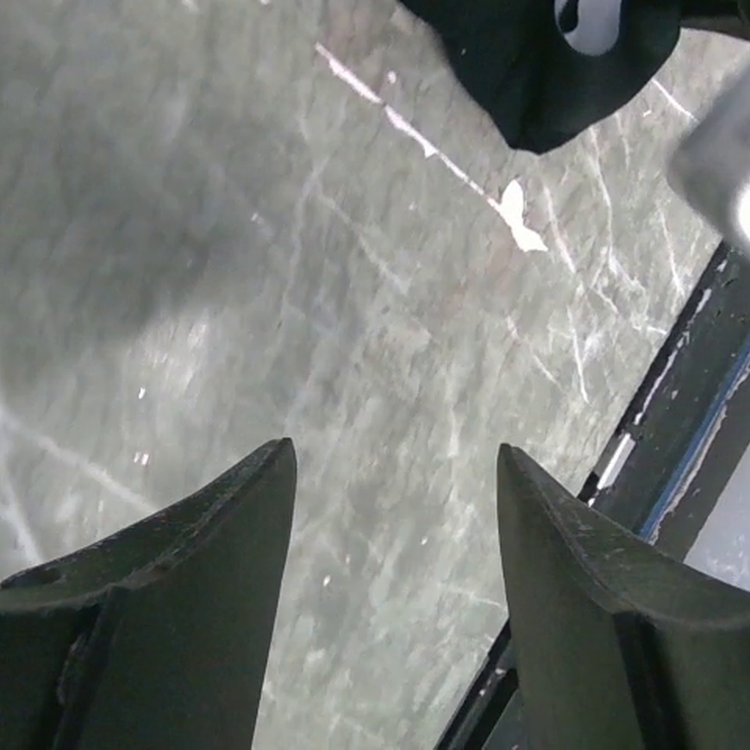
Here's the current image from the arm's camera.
remaining fingertip advance to the black fabric located at (547,89)? About 12.6 centimeters
In this picture, the black fabric located at (547,89) is left of the gripper or right? Right
